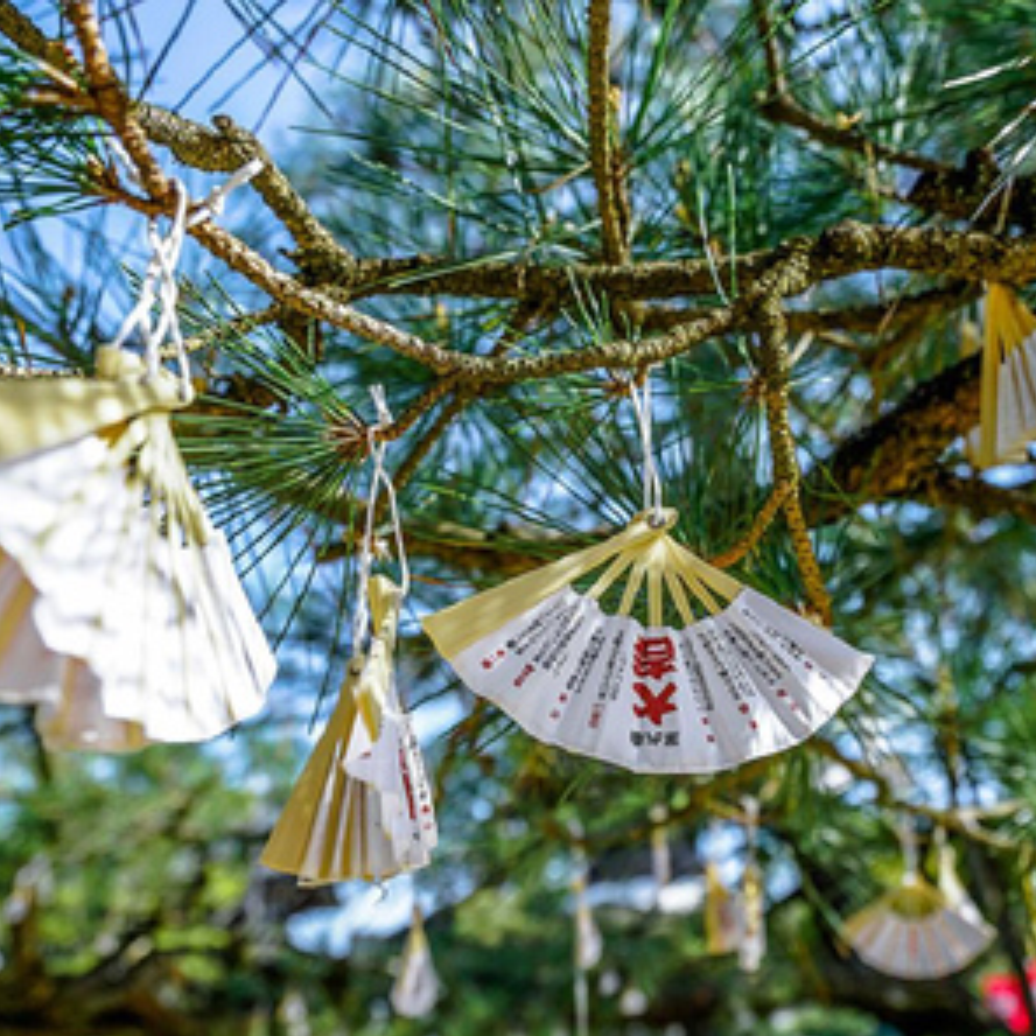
Prompt: In this picture, how far from the camera is the paper fan charm at <362, 743>?
Response: about 42.9 centimeters

Prompt: depth of the hanging paper ornament at <78, 551>
Response: about 34.4 centimeters

Prompt: Tell me the distance from the viewpoint to the spot at pixel <166, 708>.
Response: about 36.0 centimeters

Prompt: Compute the norm of the vector from the hanging paper ornament at <78, 551> to the paper fan charm at <362, 743>.
Response: about 11.0 centimeters

